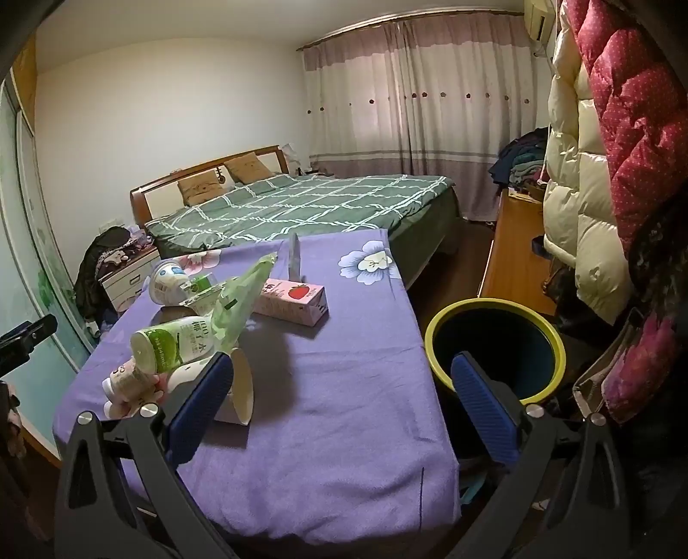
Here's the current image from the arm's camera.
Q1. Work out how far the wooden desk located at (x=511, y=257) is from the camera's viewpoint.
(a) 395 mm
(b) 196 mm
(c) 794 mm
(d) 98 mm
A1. c

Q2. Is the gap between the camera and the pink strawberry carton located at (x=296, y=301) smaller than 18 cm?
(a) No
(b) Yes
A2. a

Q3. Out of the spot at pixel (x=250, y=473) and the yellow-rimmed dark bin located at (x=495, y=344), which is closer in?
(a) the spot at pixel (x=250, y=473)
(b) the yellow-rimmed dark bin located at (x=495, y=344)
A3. a

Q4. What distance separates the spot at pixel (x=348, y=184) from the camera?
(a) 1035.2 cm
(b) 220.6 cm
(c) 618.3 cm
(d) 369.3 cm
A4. b

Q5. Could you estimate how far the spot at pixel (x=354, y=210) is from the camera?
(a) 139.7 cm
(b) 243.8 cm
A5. a

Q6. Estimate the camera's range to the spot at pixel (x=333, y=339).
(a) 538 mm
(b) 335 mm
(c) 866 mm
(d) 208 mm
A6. b

